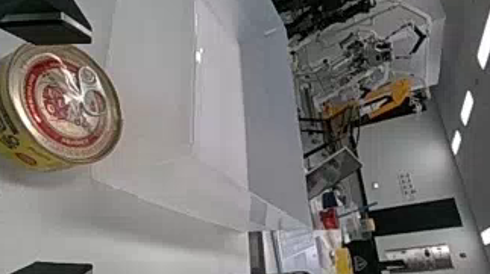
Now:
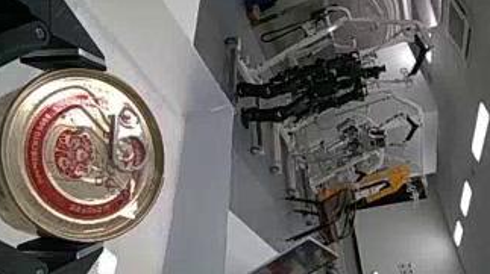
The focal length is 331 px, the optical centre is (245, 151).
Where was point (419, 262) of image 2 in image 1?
[417, 172]
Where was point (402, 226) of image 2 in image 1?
[403, 139]
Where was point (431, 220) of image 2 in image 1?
[430, 132]
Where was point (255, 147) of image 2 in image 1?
hidden
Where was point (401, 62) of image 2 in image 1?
out of view
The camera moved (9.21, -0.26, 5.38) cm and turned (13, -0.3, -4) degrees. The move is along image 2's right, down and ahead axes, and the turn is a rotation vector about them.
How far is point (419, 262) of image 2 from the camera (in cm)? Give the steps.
In image 1: (417, 172)
Lens distortion: small
With the camera's turn undone = (417, 172) rotated by (-13, 0.3, 4) degrees = (423, 263)
Shift in x = 423 - 419 = 4 px, too small to triangulate
Depth: about 632.6 cm
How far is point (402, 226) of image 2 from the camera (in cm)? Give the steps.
In image 1: (403, 139)
Lens distortion: small
With the camera's turn undone = (403, 139) rotated by (-13, 0.3, 4) degrees = (406, 226)
Shift in x = 406 - 402 = 4 px, too small to triangulate
Depth: about 668.0 cm
